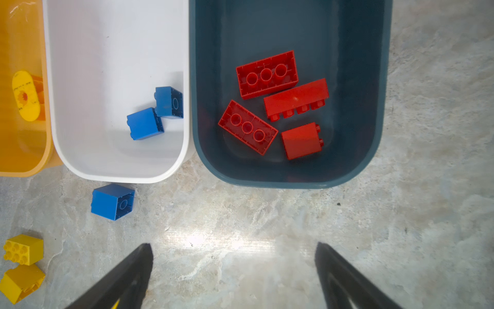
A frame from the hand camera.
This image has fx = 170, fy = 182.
- Which way, right or left, would the blue lego at <168, 97> travel in the picture if someone kicked it straight away from the small red lego at <302, 143>?
- Left
- If the camera pans steadily, which direction, right or left, makes the blue lego at <168, 97> drop out of view soonest?
- Right
